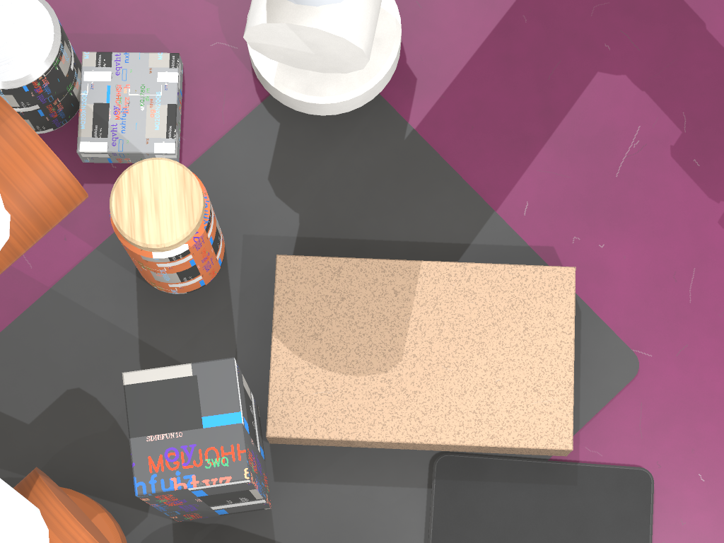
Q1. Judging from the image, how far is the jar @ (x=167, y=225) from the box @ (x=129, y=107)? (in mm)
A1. Approx. 168 mm.

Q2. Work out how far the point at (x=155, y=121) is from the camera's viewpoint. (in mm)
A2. Approx. 1189 mm.

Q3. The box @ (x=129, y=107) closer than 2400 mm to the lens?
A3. Yes.

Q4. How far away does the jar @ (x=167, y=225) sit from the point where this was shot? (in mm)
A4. Approx. 1055 mm.

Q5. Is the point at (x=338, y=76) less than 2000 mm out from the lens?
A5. Yes.

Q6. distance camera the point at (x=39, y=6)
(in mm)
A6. Approx. 1121 mm.

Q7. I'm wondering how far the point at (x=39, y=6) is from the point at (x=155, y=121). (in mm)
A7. Approx. 122 mm.

